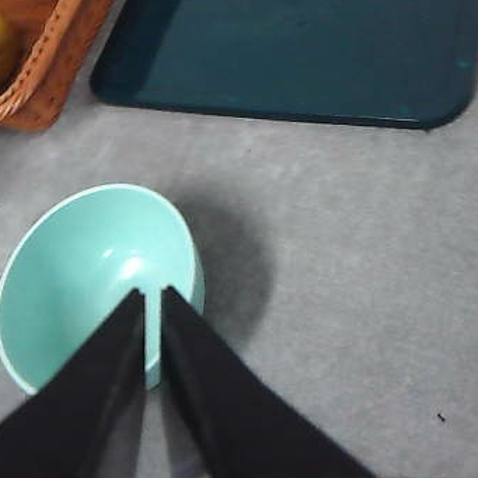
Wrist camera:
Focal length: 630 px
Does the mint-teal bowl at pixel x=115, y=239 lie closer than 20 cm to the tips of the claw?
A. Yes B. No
B. No
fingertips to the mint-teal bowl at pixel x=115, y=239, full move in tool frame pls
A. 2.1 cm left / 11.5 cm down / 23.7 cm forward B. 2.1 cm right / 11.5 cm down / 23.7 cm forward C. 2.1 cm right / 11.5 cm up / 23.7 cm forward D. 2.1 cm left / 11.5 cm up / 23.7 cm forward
A. 2.1 cm left / 11.5 cm down / 23.7 cm forward
